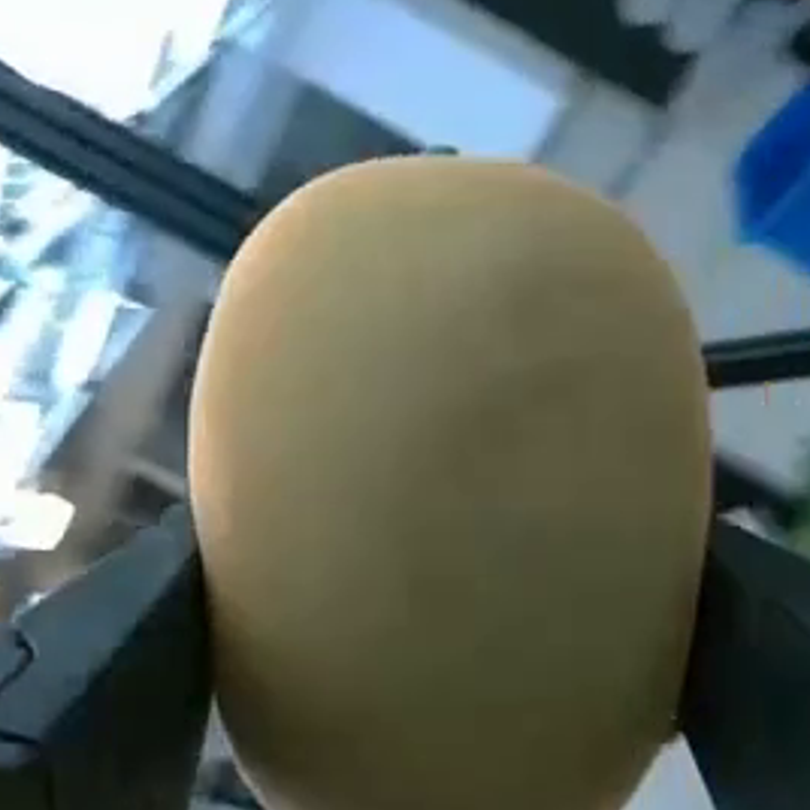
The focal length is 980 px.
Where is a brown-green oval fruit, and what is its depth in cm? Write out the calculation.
Pixel: (454, 439)
Edges: (197, 527), (705, 527)
Apparent size = 705 - 197 = 508 px
Actual size: about 4.6 cm
Distance = focal length * actual size / apparent size = 980 * 4.6 / 508 = 8.9 cm
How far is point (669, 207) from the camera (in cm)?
398.7
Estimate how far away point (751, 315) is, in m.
2.80
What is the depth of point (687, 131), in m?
4.22
